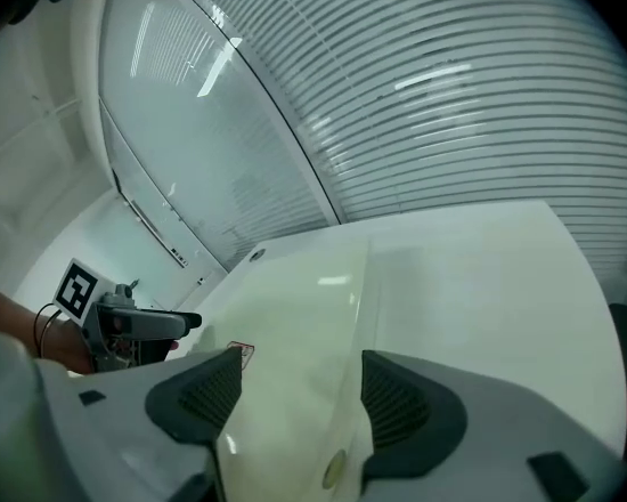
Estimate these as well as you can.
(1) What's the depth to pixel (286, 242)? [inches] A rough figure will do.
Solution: Approx. 20 in.
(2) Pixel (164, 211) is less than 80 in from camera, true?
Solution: Yes.
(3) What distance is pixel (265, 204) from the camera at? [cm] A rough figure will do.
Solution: Approx. 58 cm.
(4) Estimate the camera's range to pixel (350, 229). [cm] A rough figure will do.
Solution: Approx. 37 cm.
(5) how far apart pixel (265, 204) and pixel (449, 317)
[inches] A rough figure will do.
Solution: Approx. 23 in.
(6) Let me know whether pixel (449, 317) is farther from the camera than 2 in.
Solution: Yes.
